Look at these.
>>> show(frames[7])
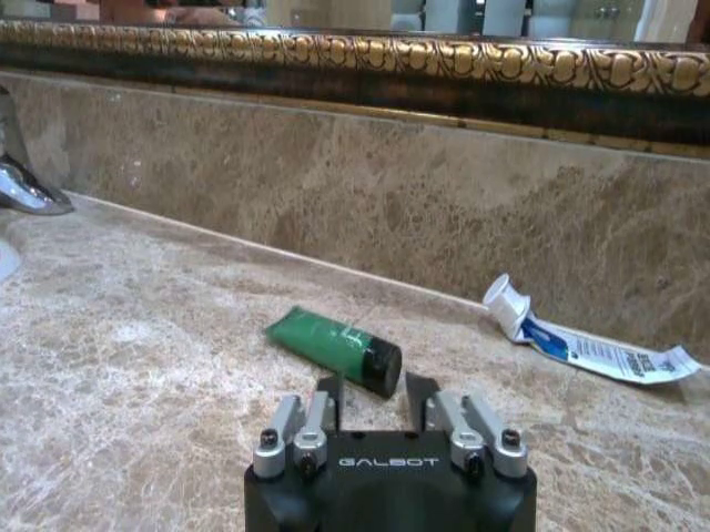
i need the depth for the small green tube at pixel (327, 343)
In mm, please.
241

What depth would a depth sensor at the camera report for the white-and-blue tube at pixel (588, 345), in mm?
303

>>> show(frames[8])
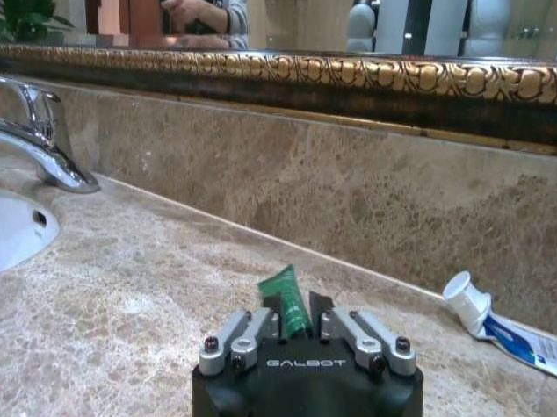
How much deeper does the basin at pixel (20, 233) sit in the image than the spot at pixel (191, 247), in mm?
149

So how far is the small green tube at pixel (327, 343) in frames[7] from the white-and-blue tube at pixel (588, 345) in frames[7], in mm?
224

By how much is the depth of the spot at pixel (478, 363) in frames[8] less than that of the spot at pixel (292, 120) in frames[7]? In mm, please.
164

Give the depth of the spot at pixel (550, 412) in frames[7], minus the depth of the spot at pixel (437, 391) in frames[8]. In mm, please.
36

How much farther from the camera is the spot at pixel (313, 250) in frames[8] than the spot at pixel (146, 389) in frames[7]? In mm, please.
153

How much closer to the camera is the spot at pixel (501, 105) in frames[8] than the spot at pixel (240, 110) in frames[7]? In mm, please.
156

